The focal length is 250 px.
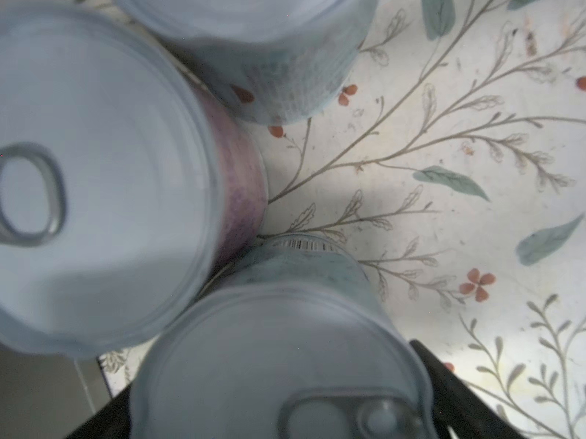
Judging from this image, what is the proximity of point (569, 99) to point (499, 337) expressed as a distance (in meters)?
0.103

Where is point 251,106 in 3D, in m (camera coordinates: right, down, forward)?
(-0.015, -0.037, 0.086)

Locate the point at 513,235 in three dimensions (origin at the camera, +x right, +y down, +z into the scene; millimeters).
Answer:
(100, 7, 109)

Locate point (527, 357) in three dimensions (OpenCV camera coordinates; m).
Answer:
(0.111, 0.061, 0.115)

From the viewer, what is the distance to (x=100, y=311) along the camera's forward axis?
0.061 metres

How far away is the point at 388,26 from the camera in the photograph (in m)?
0.103

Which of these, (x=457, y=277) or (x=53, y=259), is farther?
(x=457, y=277)

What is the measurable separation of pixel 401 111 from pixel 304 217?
62mm

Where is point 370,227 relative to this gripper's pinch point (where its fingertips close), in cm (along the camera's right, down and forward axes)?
(3.5, -4.5, 1.8)

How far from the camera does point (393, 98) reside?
10.6cm

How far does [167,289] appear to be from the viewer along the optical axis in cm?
5.9

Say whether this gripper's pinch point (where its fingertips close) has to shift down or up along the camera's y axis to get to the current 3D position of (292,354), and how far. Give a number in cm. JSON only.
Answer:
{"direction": "up", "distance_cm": 1.9}

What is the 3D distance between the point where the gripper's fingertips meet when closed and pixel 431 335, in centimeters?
6.9

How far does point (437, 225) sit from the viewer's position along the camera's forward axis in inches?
4.37

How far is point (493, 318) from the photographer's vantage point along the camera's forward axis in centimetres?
11.4

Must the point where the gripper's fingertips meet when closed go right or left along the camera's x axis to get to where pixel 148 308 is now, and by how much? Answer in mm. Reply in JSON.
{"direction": "left", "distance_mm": 35}

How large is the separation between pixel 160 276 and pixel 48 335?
0.033 metres

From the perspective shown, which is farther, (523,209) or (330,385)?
(523,209)

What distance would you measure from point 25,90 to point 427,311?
152mm

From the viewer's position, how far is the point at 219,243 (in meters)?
0.060

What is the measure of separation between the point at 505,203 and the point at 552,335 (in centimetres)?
6.3

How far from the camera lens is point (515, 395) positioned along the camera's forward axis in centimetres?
11.8

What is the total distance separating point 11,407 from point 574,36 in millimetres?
262

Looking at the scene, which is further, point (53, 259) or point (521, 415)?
point (521, 415)

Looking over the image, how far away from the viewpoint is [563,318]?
112mm
